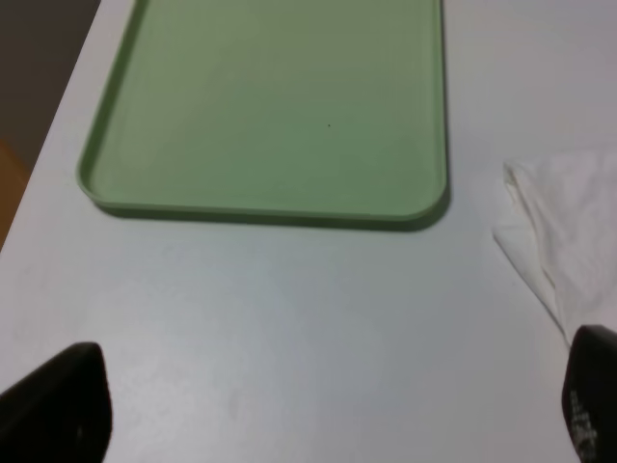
Prompt: For this image, is the point at 461,435 less than 30 inches away from the camera?
Response: Yes

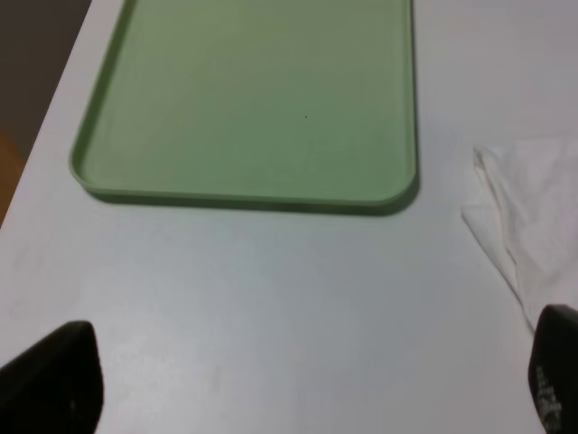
Prompt: For this image, is the point at 430,51 less than 28 inches away from the camera?
Response: Yes

